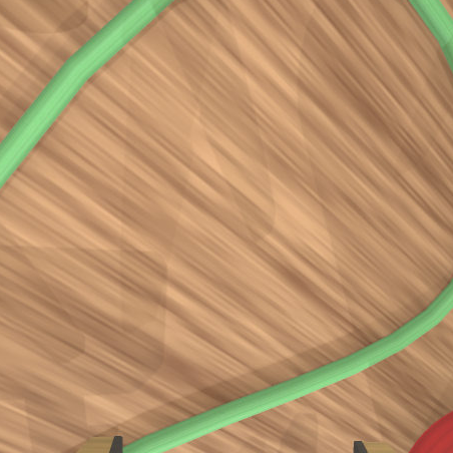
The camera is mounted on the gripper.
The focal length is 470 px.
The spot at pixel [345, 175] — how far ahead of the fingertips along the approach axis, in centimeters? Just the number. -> 3.0
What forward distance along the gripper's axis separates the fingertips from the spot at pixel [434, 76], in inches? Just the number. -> 1.4
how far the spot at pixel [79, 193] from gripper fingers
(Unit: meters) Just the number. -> 0.079
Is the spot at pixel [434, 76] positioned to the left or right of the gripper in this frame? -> right
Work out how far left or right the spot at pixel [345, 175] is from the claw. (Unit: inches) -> right by 1.4
